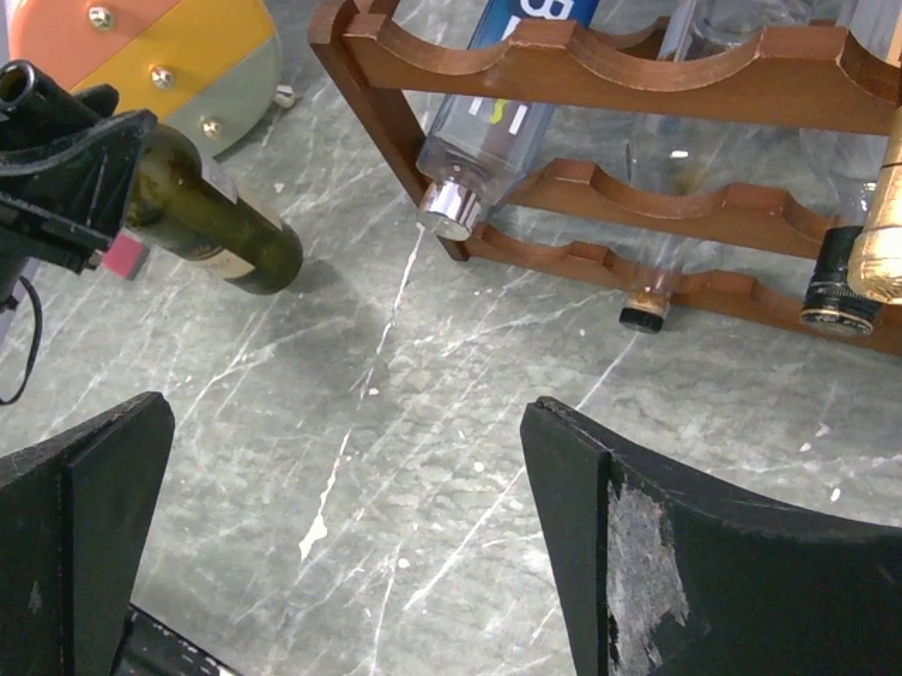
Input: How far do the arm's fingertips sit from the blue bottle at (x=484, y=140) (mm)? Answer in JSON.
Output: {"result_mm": 237}
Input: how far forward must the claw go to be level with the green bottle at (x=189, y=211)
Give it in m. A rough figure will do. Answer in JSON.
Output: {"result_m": 0.26}
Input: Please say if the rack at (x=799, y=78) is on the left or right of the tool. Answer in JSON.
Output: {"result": "right"}
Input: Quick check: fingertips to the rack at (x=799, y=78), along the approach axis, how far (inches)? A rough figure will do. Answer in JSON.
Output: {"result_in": 5}
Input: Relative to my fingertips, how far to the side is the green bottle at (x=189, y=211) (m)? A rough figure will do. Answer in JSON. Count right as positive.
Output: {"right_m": -0.12}
